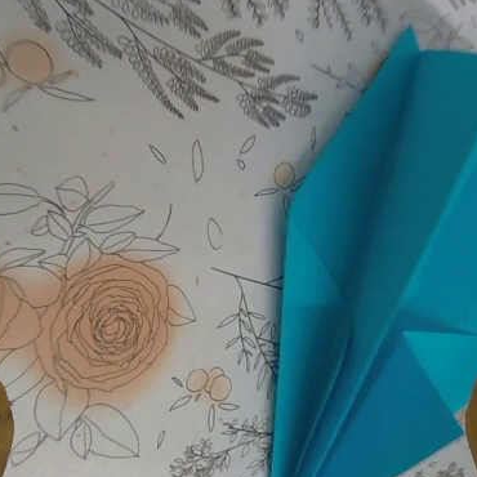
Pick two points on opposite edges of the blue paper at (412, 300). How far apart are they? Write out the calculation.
Real span ≈ 14.6 cm
Opposite edges: (396, 475), (437, 51)
Span in the image = √((437 − 396)² + (475 − 51)²) = 426 px
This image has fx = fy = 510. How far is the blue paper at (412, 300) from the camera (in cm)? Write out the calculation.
Depth = focal length × real span ÷ span in the image = 510 × 14.6 ÷ 426 = 17.5 cm
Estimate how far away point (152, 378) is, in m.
0.162
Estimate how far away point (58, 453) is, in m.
0.148
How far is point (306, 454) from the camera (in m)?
0.187
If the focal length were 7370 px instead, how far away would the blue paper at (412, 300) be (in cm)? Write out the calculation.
Depth = focal length × real span ÷ span in the image = 7370 × 14.6 ÷ 426 = 252.6 cm
